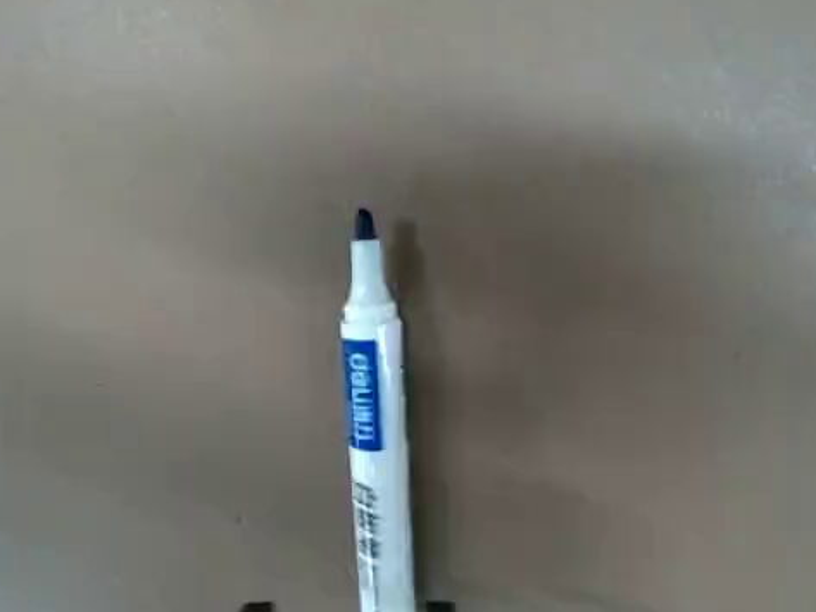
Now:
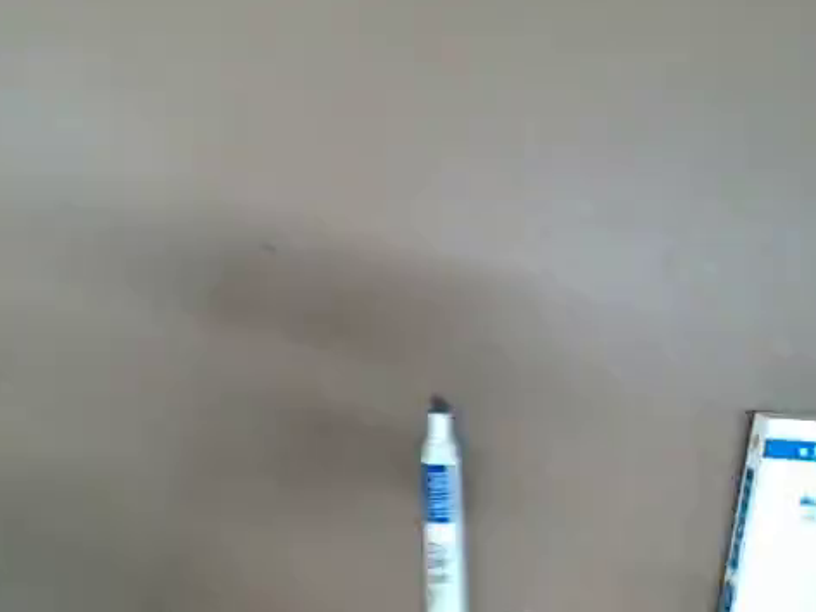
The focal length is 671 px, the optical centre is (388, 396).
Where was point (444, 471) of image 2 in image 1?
[373, 352]
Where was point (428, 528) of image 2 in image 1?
[353, 456]
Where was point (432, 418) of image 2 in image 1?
[356, 251]
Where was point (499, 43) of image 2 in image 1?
out of view
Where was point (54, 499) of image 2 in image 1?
out of view
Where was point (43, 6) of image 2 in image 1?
out of view
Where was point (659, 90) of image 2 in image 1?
out of view
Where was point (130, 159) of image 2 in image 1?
out of view
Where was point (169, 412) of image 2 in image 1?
out of view
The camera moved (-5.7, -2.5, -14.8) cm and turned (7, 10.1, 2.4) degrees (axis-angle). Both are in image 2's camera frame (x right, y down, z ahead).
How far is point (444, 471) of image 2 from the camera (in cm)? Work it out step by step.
Same point in image 1: (373, 352)
Lens distortion: small
Without the rotation = (373, 352) rotated by (-7, -10.1, -2.4) degrees = (253, 437)
Parallax in x = 253 − 444 = -191 px
Pixels from centre = 253 − 388 = -135 px
Depth = (focal length × move right − pixels from centre × move ahead) ÷ parallax = (671 × (-5.7) − (-135) × (-14.8)) ÷ (-191) = (-3824.7 − 1998) ÷ (-191) = -5822.7 ÷ (-191) = 30.5 cm
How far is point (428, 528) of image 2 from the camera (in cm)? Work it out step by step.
Same point in image 1: (353, 456)
Lens distortion: small
Without the rotation = (353, 456) rotated by (-7, -10.1, -2.4) degrees = (235, 547)
Parallax in x = 235 − 428 = -193 px
Pixels from centre = 235 − 388 = -153 px
Depth = (focal length × move right − pixels from centre × move ahead) ÷ parallax = (671 × (-5.7) − (-153) × (-14.8)) ÷ (-193) = (-3824.7 − 2264.4) ÷ (-193) = -6089.1 ÷ (-193) = 31.5 cm
